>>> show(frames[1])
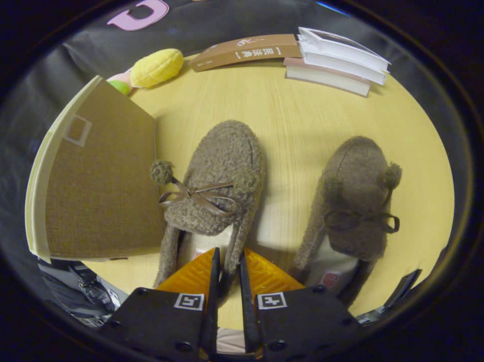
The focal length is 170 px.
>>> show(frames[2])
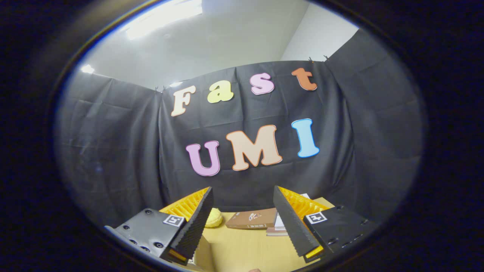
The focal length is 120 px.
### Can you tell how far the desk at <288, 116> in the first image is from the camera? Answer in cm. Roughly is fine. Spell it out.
twenty-two centimetres

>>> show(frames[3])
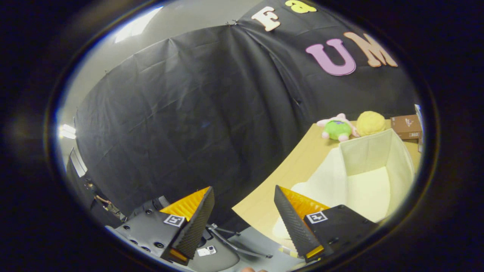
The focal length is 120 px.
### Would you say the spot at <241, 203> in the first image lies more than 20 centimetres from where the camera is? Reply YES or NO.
NO

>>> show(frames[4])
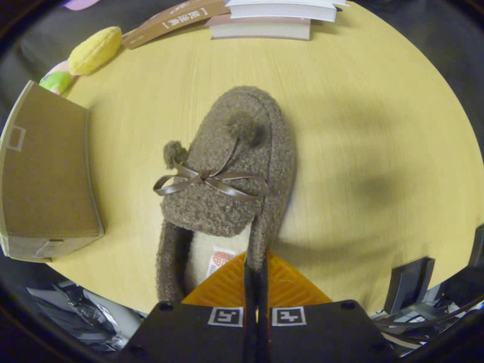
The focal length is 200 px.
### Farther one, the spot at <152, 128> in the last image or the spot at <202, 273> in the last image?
the spot at <152, 128> in the last image

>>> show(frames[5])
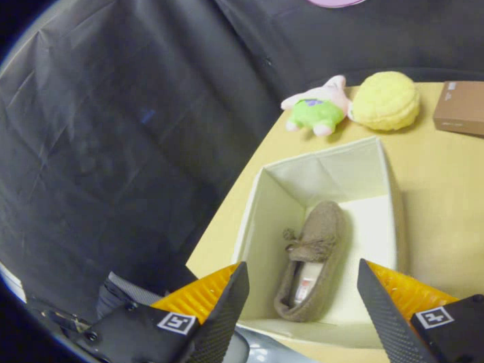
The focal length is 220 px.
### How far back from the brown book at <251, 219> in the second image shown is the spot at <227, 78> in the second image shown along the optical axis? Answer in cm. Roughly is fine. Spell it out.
fifty-two centimetres

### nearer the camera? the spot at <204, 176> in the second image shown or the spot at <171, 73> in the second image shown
the spot at <204, 176> in the second image shown

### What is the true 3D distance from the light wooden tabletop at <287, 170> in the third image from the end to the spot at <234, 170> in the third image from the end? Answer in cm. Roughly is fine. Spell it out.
forty-four centimetres

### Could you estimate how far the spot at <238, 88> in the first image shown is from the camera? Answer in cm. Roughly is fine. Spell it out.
twenty-seven centimetres

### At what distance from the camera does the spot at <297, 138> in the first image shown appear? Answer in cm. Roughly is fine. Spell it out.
twenty centimetres

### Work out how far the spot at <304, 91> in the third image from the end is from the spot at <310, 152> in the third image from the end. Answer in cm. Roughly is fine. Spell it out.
sixty-four centimetres

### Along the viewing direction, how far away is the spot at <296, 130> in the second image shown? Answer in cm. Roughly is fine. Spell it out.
eighty-nine centimetres

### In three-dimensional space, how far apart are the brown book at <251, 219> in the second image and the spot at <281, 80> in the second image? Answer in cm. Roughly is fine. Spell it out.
one hundred twenty-two centimetres

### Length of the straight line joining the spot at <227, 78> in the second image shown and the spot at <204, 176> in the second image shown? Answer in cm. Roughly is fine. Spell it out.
one hundred six centimetres

